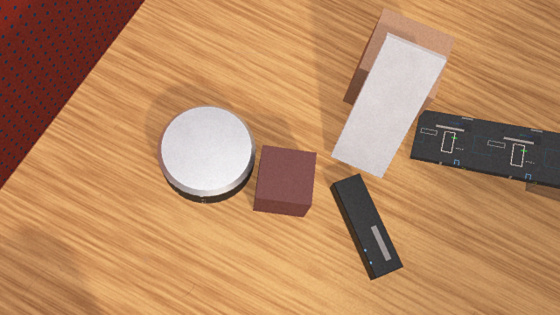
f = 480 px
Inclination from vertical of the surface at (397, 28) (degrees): 90
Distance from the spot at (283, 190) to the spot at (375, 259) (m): 0.10
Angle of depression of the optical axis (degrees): 70
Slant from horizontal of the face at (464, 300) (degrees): 0
